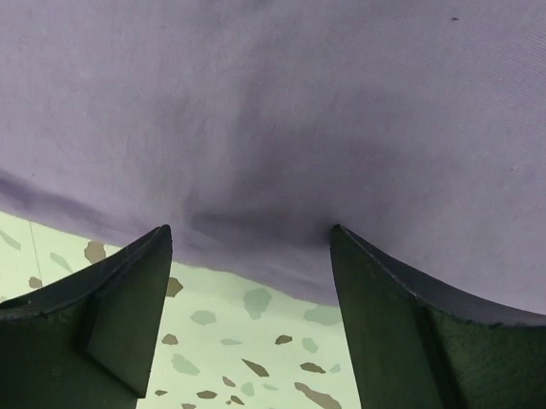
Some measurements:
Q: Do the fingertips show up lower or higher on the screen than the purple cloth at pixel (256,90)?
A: lower
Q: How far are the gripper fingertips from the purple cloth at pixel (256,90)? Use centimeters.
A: 5.7 cm
